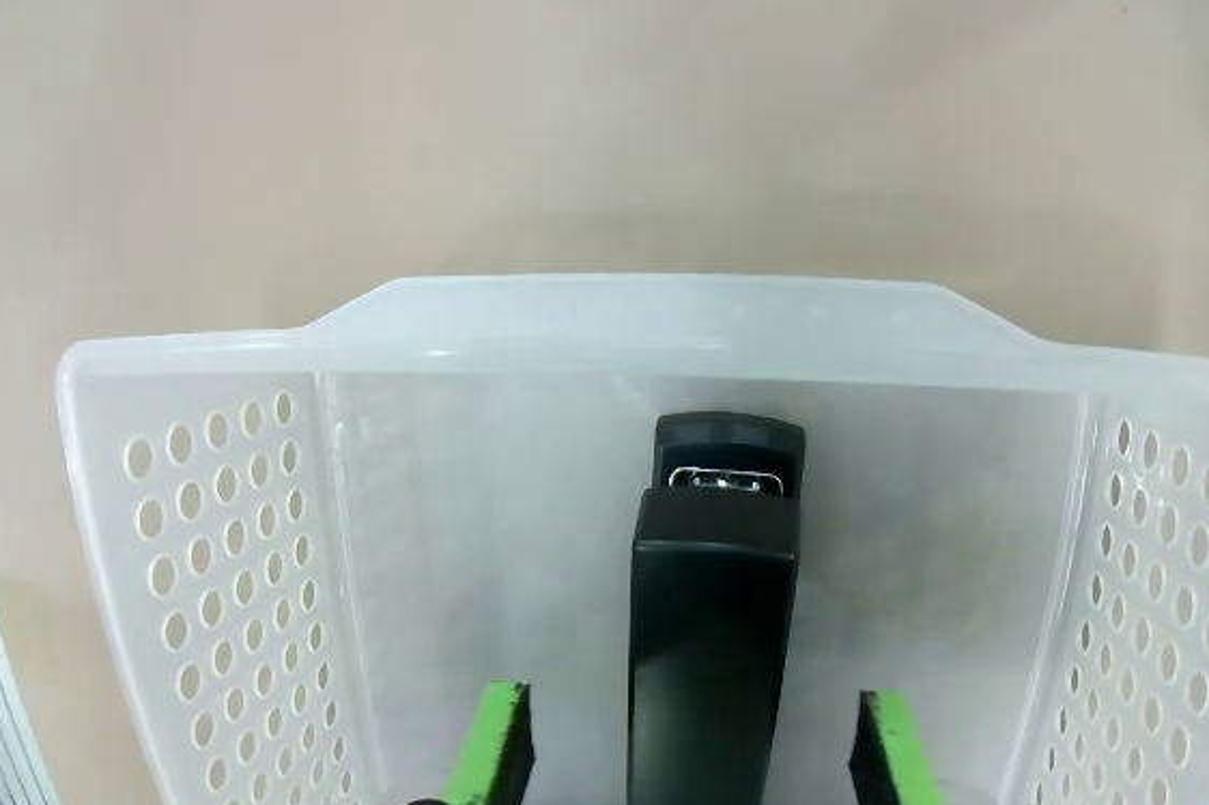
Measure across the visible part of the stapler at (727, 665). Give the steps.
Real size ≈ 3.0 cm
Endpoints: (628, 659), (785, 670)
Size in pixels = sqrt((785 - 628)^2 + (670 - 659)^2) = 157 px
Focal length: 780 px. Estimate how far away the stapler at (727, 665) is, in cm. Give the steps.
Distance = focal length * real size / size in pixels = 780 * 3.0 / 157 = 14.9 cm
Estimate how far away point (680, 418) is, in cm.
16.5
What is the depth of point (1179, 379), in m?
0.093
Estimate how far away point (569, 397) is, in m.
0.181
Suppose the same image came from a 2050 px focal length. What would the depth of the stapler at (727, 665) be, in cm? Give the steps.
Distance = focal length * real size / size in pixels = 2050 * 3.0 / 157 = 39.2 cm
